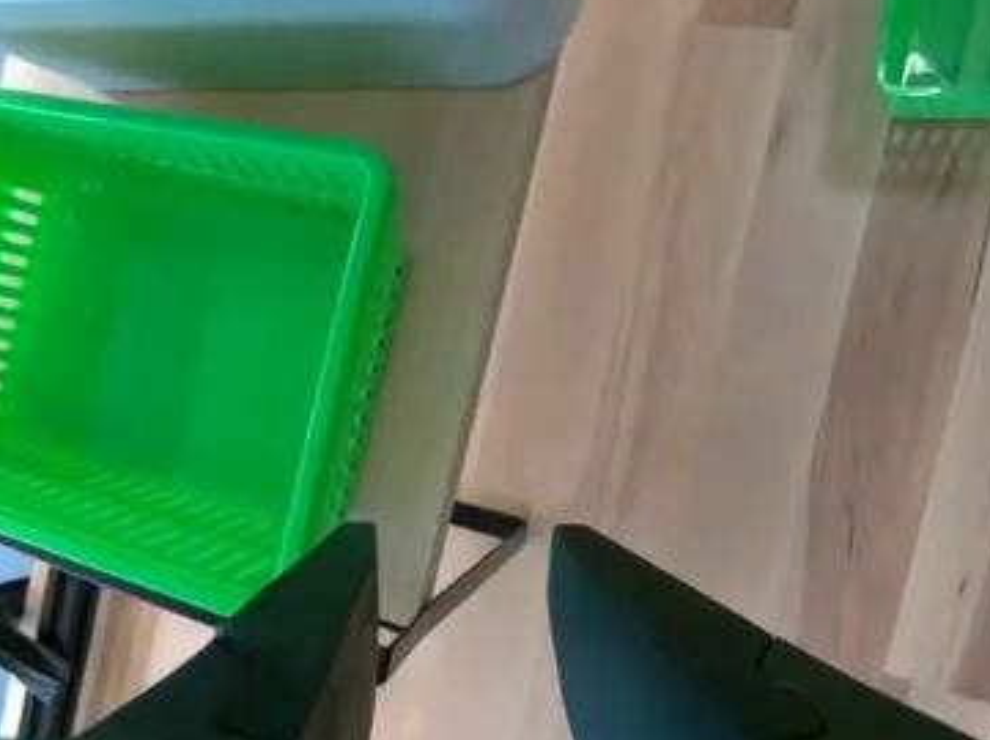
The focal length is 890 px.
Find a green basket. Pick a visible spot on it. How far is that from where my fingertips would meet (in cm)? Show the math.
Where the fingertips would meet: pixel (481, 569), depth ≈ 11.0 cm
Green basket: pixel (127, 305), depth ≈ 29.0 cm
Ahead = object depth − fingertip depth = 29.0 − 11.0 = 18.0 cm
Right of the fingertips ≈ -9.9 cm
Down from the fingertips ≈ -5.4 cm
Total distance = √(ahead² + right² + down²) = √(18.0² + (-9.9)² + (-5.4)²) = 21.2 cm
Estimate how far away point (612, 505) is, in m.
0.39
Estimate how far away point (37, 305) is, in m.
0.30
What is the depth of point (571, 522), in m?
0.39
